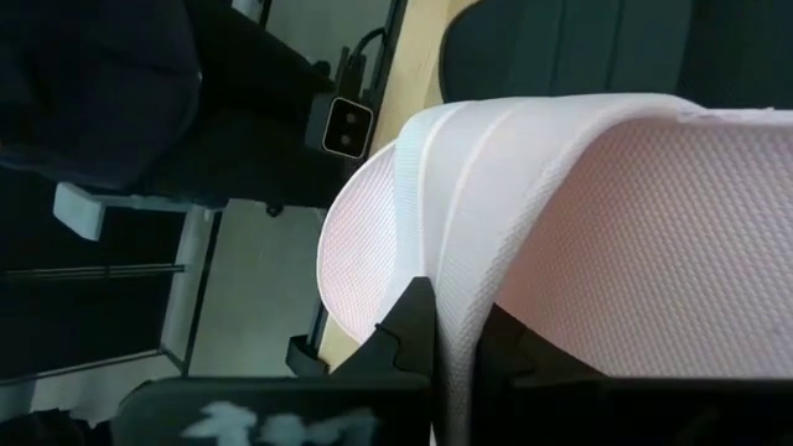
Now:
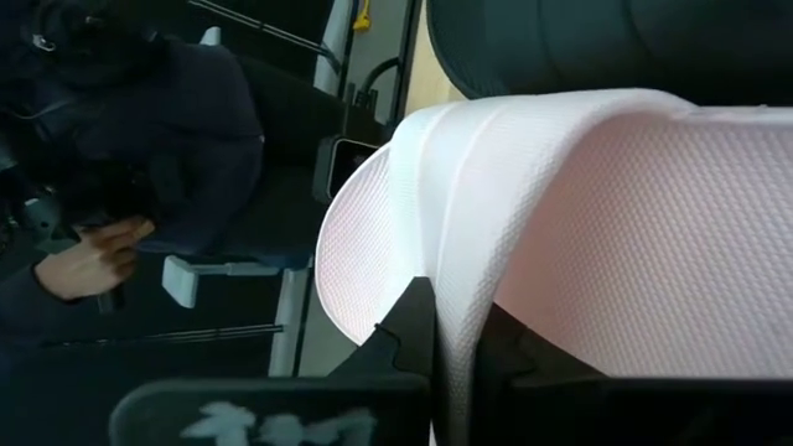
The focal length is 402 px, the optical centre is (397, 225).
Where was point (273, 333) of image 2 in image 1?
[172, 273]
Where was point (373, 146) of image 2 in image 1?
[365, 108]
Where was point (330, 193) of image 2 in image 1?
[325, 148]
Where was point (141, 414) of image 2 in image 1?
on the gripper
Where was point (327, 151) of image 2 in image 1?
[324, 108]
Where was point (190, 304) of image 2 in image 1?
[94, 237]
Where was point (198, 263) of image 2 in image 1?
[102, 193]
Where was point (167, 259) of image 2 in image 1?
[61, 185]
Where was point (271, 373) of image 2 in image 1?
[169, 314]
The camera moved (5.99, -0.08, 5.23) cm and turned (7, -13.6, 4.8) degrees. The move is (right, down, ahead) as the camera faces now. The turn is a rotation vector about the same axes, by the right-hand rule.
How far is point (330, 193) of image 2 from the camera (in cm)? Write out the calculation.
In image 1: (325, 148)
Lens distortion: small
Corrected for the turn = (325, 148) rotated by (-7, 13.6, -4.8) degrees = (418, 201)
Disparity in x = 418 − 330 = 88 px
Pixels from centre = 418 − 397 = 21 px
Depth = (focal length × move right − pixels from centre × move ahead) ÷ disparity = (402 × 5.99 − 21 × 5.23) ÷ 88 = (2407.98 − 109.83) ÷ 88 = 2298.15 ÷ 88 = 26.1 cm
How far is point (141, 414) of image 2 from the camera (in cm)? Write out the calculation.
In image 1: it moves with the camera, so can't triangulate
Estimated depth ≈ 3.5 cm
